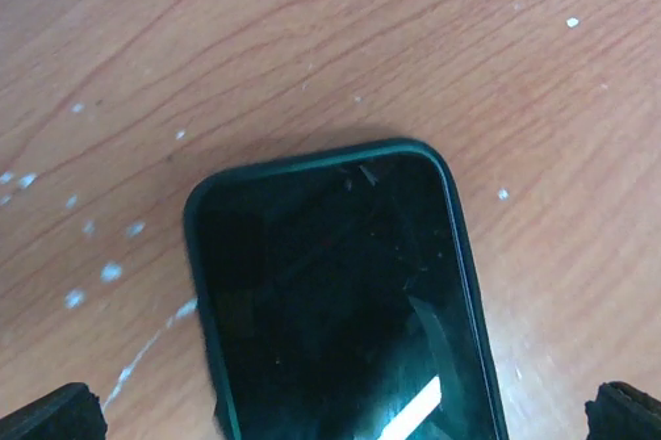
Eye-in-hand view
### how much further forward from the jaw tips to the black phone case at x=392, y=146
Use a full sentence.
In the pointing direction, the distance still to close between the jaws and the black phone case is 65 mm.

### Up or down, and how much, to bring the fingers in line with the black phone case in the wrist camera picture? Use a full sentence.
For the arm to point straight at the black phone case, its up/down shift in the gripper's own frame is 32 mm up.

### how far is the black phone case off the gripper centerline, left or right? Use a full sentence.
To line the gripper up with the black phone case, it needs to move 13 mm right.

